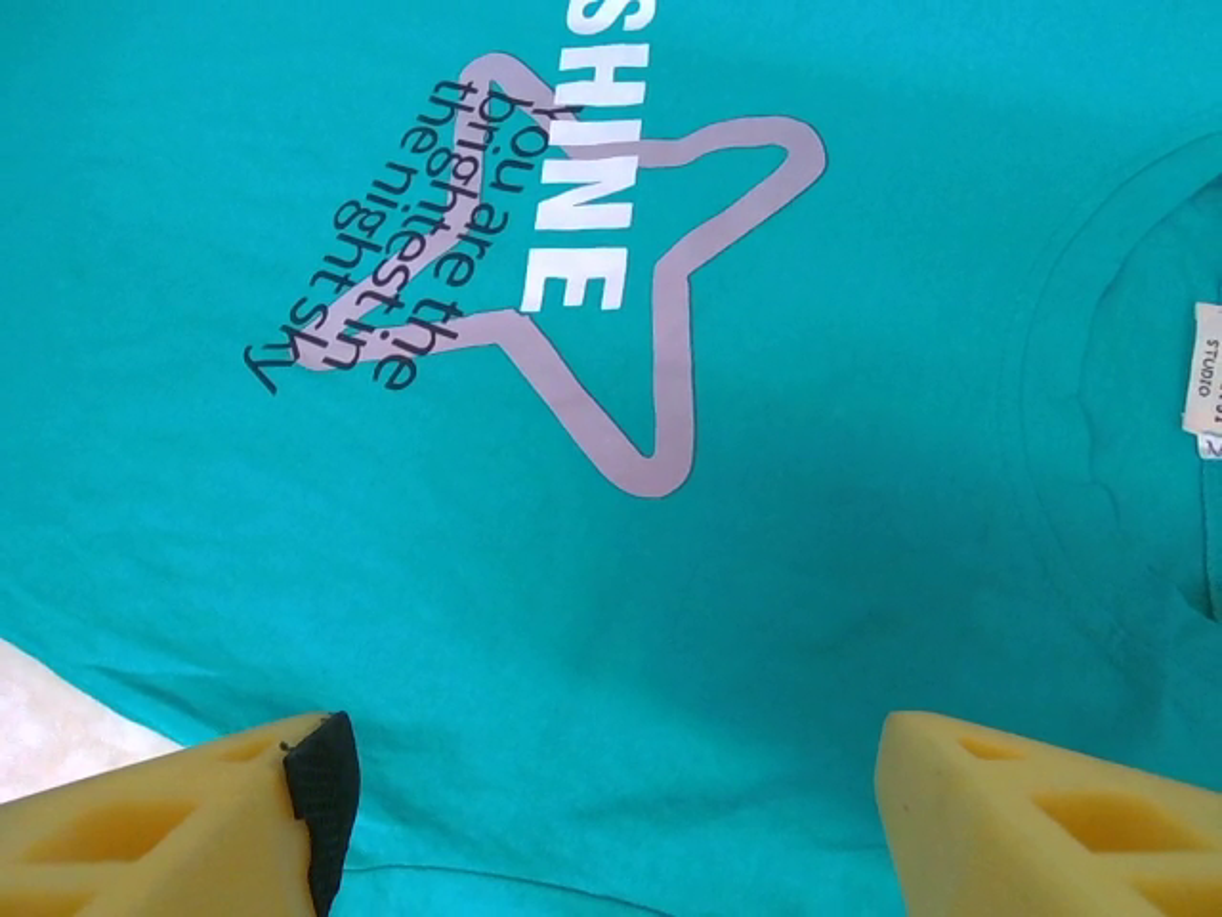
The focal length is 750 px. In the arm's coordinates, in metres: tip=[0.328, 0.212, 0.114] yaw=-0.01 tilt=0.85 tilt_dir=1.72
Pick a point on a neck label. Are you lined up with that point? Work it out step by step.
Neck label: at (1203, 383)
Where the gripper would land if it went straight down: (684, 758)
Offset right in the image ≈ 0.141 m
Offset up in the image ≈ 0.090 m
Image right, in the arm's axes = (cos(yaw), sin(yaw)) = (cos(-0.01), sin(-0.01)) = (1.000, -0.010)
Image up, in the arm's axes = (-sin(yaw), cos(yaw)) = (0.010, 1.000)
Move = offset right × image right + offset up × image up = 0.141 × (1.000, -0.010) + 0.090 × (0.010, 1.000) = (0.142, 0.089) m
Target = tip + move = (0.328, 0.212) + (0.142, 0.089) = (0.470, 0.301) m
Length of the move = √(0.142² + 0.089²) = 0.168 m
Lined up (within 0.02 m)? 0.168 ≥ 0.02, so no
